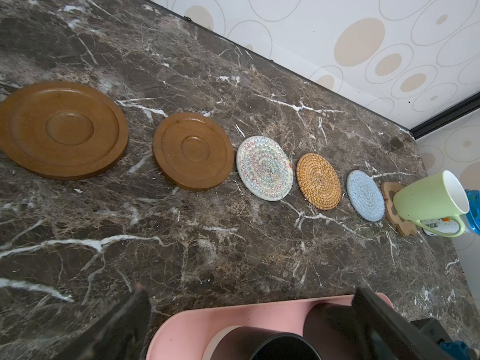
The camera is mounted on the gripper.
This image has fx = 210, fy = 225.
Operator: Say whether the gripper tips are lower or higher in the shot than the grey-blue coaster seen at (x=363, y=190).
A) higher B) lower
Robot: B
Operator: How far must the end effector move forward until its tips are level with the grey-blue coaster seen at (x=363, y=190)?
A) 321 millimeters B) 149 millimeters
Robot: A
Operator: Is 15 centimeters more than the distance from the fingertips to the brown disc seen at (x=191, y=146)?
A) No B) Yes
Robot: A
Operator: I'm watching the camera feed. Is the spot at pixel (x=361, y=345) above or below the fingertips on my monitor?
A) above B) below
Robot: B
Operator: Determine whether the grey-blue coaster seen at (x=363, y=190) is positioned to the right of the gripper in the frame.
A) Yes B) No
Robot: A
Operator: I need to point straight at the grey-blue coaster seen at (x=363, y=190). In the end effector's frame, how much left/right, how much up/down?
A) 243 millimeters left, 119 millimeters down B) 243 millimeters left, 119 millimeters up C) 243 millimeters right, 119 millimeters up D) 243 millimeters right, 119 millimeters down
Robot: D
